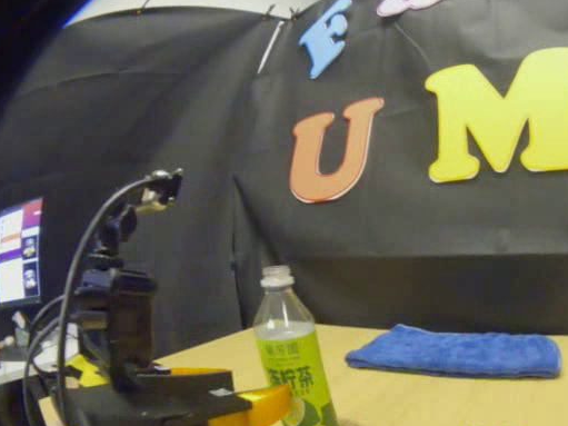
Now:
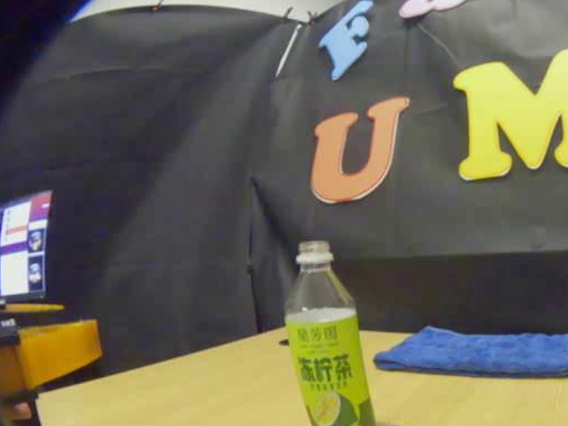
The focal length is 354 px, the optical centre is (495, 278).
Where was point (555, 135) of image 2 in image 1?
[521, 138]
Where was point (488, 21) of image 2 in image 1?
[462, 21]
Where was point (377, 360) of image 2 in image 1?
[348, 360]
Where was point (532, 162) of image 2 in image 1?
[499, 166]
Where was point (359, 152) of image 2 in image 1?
[335, 153]
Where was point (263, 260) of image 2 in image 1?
[246, 257]
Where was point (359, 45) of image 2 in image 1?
[337, 43]
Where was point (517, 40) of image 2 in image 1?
[489, 41]
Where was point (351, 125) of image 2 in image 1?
[328, 125]
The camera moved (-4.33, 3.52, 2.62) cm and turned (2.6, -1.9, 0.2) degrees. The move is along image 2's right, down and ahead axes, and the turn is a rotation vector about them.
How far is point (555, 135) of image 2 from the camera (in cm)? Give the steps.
Same point in image 1: (521, 138)
Lens distortion: too large to triangulate
Depth by eye ≈ 63.5 cm
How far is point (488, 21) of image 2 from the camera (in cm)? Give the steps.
Same point in image 1: (462, 21)
Lens distortion: too large to triangulate
Depth by eye ≈ 67.1 cm
